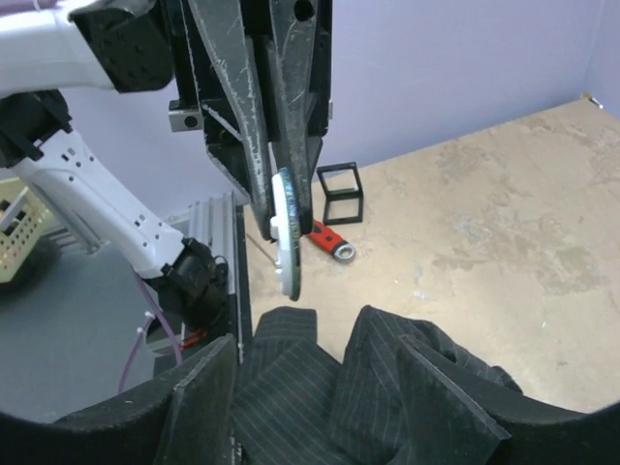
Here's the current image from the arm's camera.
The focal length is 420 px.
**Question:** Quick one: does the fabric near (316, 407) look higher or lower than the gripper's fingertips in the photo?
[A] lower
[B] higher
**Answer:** A

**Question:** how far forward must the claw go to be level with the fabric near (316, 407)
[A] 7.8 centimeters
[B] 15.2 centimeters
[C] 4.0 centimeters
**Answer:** B

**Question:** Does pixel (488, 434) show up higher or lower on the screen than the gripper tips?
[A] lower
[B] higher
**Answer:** A

